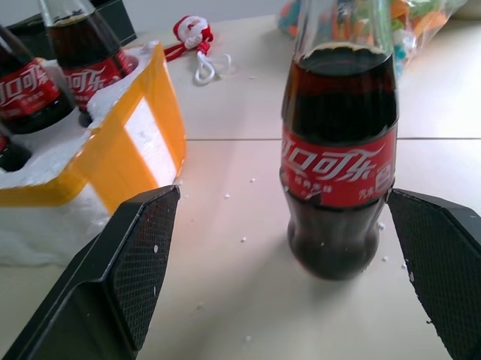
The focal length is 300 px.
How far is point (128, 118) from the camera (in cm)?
20.8
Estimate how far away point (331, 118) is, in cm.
11.6
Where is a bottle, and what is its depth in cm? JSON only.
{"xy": [340, 105], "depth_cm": 11.3}
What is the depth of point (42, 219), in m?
0.172
